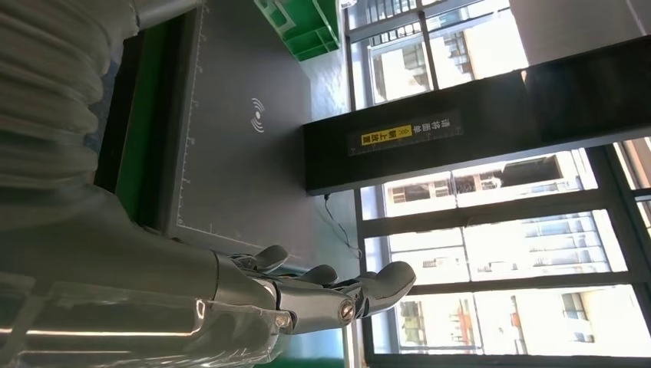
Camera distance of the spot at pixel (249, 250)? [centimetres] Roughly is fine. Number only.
43

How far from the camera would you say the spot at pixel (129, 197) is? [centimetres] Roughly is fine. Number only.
31

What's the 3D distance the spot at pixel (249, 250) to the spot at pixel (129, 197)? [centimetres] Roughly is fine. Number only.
17

